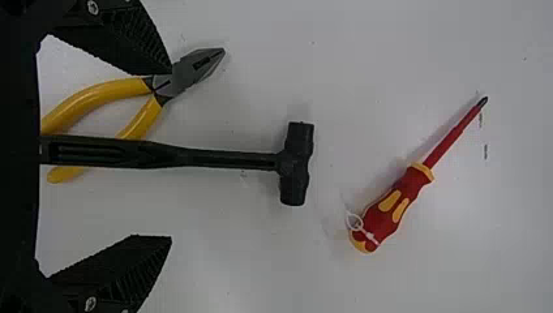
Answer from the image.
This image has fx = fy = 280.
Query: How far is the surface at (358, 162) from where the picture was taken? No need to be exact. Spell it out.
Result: twenty-seven centimetres
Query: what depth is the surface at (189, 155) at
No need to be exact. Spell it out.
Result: twenty-one centimetres
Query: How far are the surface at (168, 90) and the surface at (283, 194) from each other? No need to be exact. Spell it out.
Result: twelve centimetres
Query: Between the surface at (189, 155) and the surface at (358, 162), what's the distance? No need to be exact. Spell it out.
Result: fifteen centimetres
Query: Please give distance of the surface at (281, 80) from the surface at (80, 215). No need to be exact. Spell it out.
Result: nineteen centimetres
